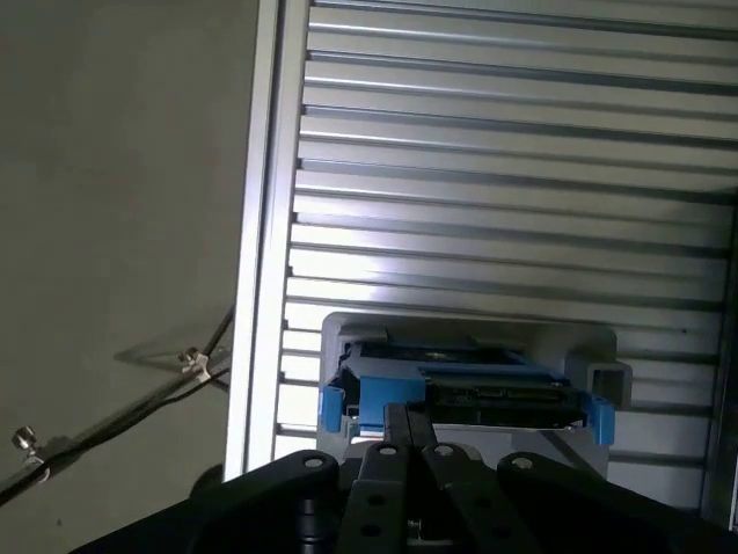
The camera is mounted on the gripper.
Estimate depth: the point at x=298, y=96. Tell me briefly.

13.3 inches.

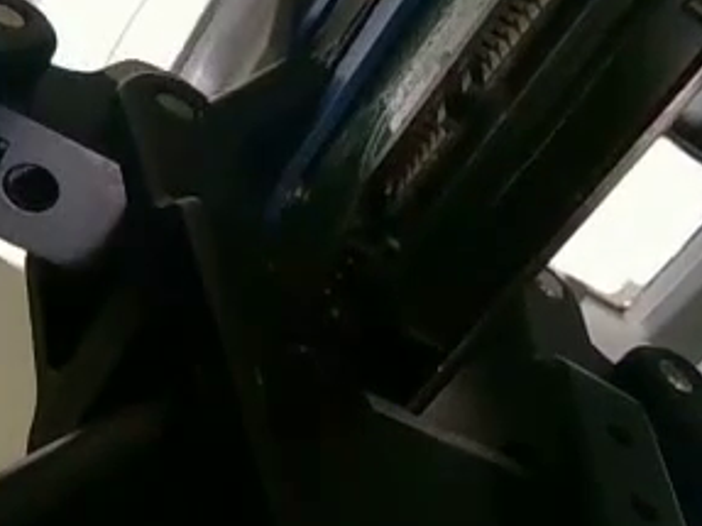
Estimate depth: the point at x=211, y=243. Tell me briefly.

3.5 inches.

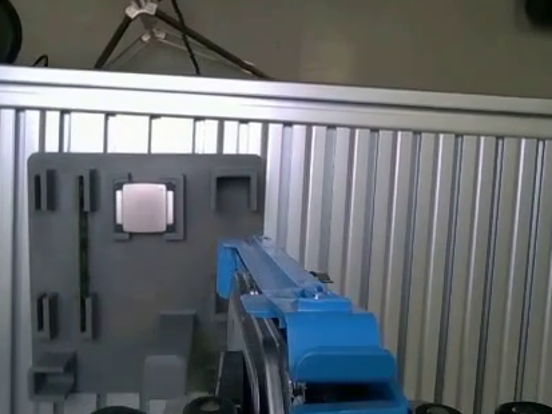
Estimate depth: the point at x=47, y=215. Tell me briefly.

17.7 inches.

